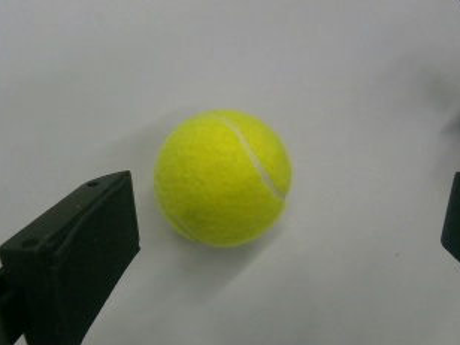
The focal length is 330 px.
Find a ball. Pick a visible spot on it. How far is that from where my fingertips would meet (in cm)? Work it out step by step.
Where the fingertips would meet: at (284, 185), depth ≈ 11.2 cm
Ball: at (223, 165), depth ≈ 13.2 cm
Ahead = object depth - fingertip depth = 13.2 - 11.2 = 2.0 cm
Right of the fingertips ≈ -2.3 cm
Down from the fingertips ≈ -0.8 cm
Total distance = √(ahead² + right² + down²) = √(2.0² + (-2.3)² + (-0.8)²) = 3.2 cm
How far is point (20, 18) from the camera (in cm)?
19.9
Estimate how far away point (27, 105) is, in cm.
17.9
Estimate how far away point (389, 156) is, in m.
0.254
